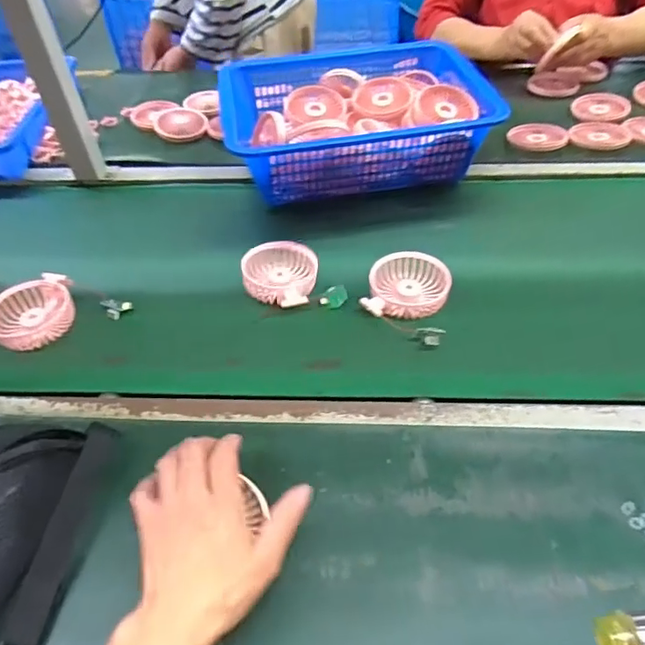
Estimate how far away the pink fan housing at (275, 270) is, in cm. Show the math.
Opposite edges: (240, 269), (318, 269)
Physical size ~ 9.1 cm
Apparent size = 318 - 240 = 78 px
Focal length ~ 530 px
Depth = focal length * physical size / apparent size = 530 * 9.1 / 78 = 61.8 cm
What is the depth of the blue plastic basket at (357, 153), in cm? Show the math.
Opposite edges: (223, 137), (510, 107)
Physical size ~ 44.4 cm
Apparent size = sqrt((510 - 223)**2 + (137 - 107)**2) = 289 px
Depth = focal length * physical size / apparent size = 530 * 44.4 / 289 = 81.4 cm
